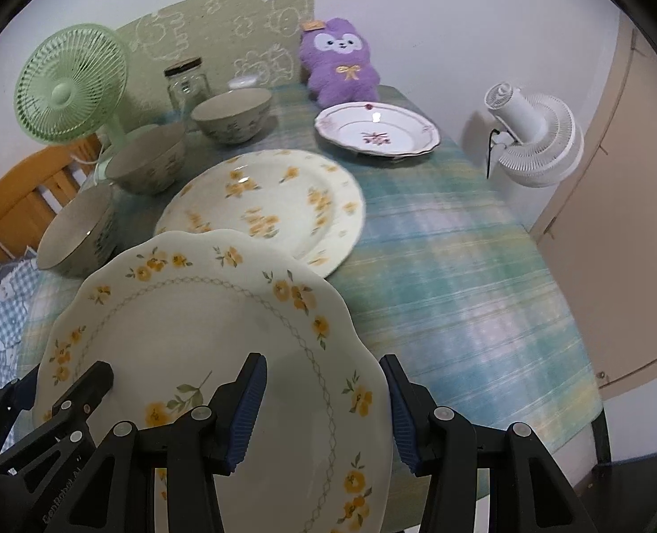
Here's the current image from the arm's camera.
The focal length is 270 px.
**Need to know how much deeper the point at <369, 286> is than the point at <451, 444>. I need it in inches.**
6.9 inches

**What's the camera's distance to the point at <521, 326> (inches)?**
8.1 inches

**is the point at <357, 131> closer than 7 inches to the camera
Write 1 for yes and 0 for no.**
0

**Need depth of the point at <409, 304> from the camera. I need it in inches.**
8.7 inches

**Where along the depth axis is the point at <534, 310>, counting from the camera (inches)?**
8.4 inches

